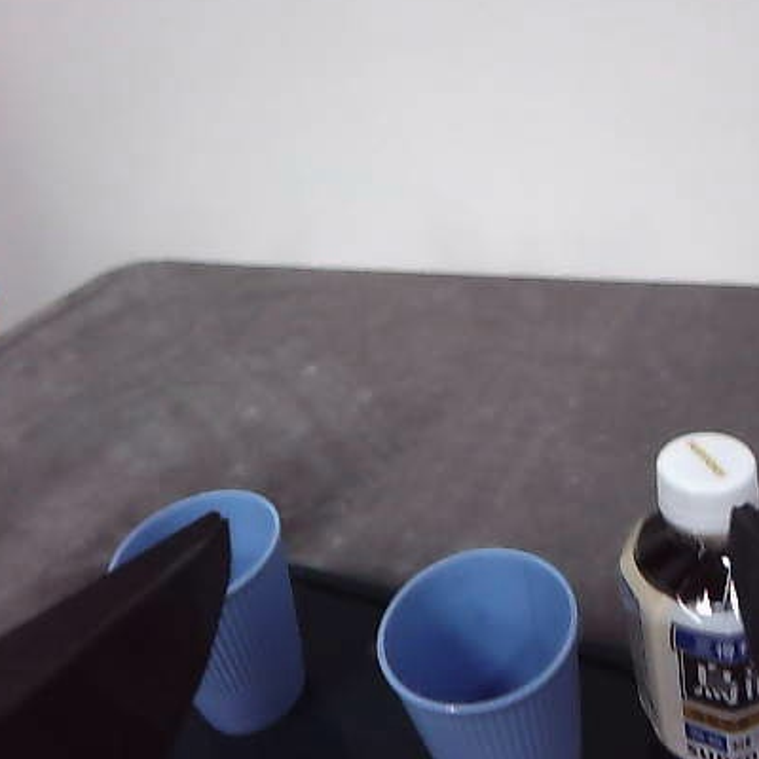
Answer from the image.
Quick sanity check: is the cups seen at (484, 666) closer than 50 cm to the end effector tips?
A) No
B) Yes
B
